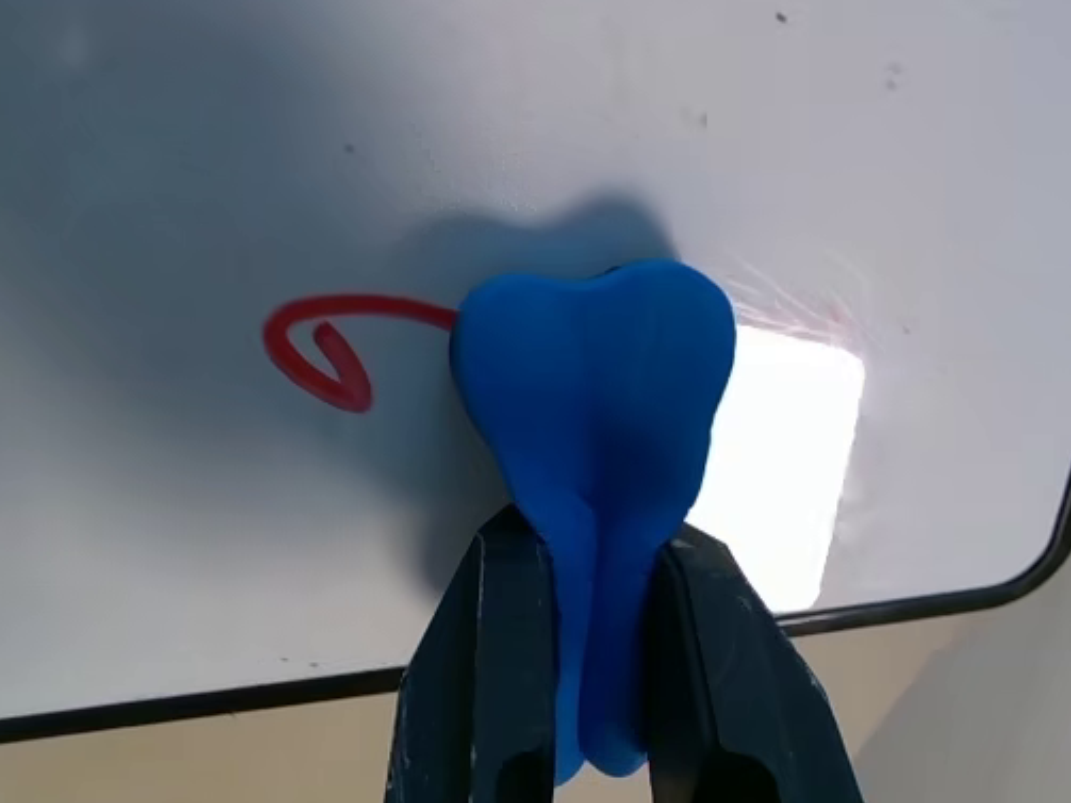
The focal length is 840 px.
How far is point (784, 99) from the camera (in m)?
0.113
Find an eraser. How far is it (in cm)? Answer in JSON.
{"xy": [592, 418], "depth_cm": 10.4}
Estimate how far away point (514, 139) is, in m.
0.111
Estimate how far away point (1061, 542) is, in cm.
15.4
